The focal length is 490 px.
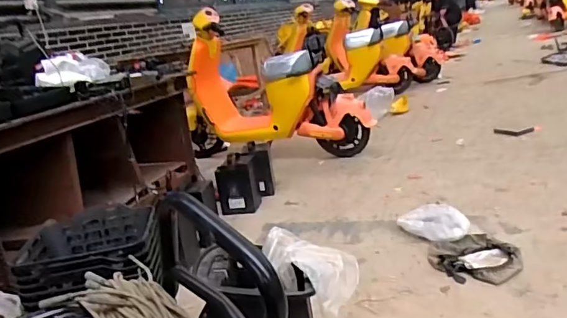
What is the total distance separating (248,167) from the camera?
2.455m

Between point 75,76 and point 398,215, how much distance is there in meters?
1.524

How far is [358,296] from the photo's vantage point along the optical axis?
1663 mm

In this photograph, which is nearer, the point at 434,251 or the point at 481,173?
the point at 434,251

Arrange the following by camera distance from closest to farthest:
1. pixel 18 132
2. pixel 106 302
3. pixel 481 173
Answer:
pixel 106 302 < pixel 18 132 < pixel 481 173

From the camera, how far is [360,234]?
208.1cm

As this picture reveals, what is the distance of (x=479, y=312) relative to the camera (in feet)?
4.824

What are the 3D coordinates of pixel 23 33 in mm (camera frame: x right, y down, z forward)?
(-1114, -539, 2096)

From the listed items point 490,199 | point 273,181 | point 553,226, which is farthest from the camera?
point 273,181

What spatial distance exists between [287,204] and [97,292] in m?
1.985

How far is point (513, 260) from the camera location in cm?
166.3

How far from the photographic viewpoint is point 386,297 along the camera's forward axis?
1649 millimetres

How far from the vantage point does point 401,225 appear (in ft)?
6.837

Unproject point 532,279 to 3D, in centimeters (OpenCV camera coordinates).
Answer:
(81.5, 39.4, 160.5)

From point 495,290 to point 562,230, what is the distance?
54.6 centimetres

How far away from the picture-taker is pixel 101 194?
2137 mm

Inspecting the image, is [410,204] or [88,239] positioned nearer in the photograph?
[88,239]

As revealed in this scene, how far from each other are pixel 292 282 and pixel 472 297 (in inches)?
26.21

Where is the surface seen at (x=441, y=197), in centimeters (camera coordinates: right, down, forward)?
(76.9, 18.6, 238.1)

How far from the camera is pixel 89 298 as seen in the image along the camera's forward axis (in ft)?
1.728

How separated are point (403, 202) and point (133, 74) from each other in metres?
1.444

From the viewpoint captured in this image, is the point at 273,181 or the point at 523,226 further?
the point at 273,181

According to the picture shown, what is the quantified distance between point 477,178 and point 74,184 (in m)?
1.918
